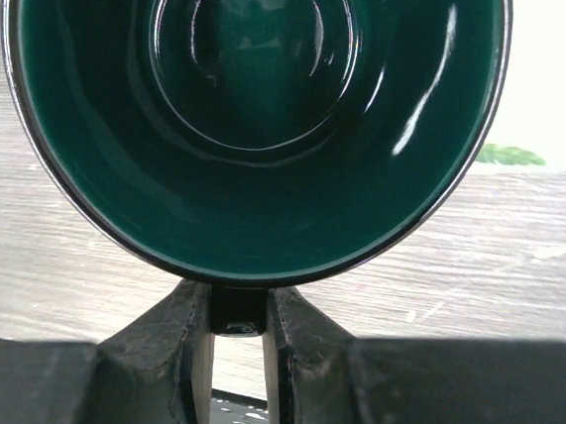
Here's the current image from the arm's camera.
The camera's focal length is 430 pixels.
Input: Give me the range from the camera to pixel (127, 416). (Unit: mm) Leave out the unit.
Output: 47
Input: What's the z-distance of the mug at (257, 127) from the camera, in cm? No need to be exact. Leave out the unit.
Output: 15
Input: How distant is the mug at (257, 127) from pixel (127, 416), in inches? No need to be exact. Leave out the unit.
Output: 5
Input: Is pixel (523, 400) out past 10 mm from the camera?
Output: Yes
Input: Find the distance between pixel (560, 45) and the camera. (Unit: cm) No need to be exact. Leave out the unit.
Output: 20
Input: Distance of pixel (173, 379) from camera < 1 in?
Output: No
